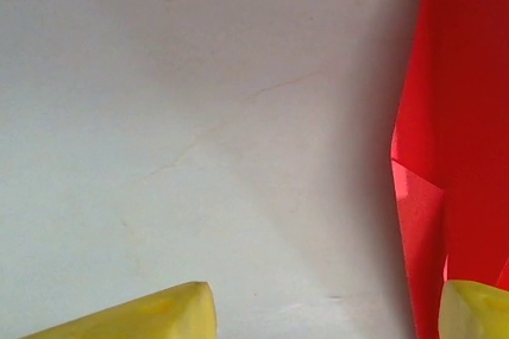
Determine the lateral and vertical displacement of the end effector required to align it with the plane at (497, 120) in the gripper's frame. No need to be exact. right 60 mm, up 5 mm
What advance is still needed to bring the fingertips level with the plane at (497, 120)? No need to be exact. 79 mm
